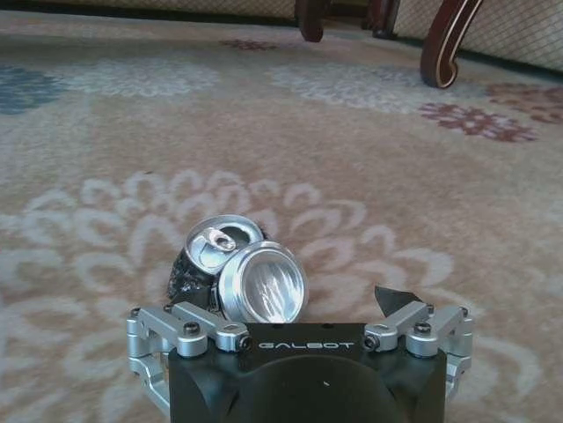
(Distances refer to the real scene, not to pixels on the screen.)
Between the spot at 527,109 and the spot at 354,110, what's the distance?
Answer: about 43.4 cm
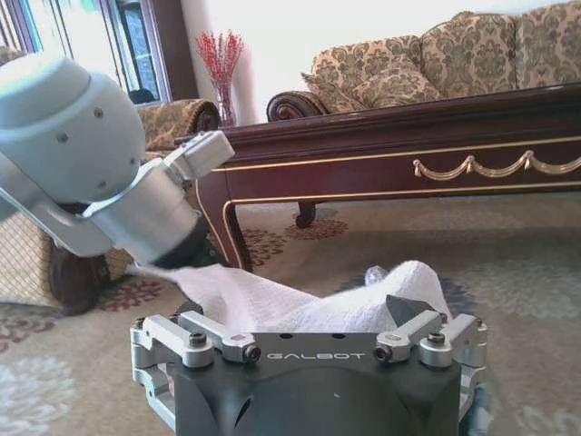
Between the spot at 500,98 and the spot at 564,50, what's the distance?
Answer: about 186.8 cm
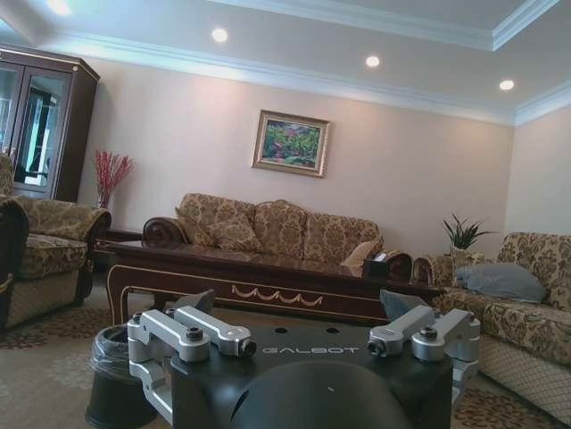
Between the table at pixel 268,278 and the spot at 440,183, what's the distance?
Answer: about 298.3 cm
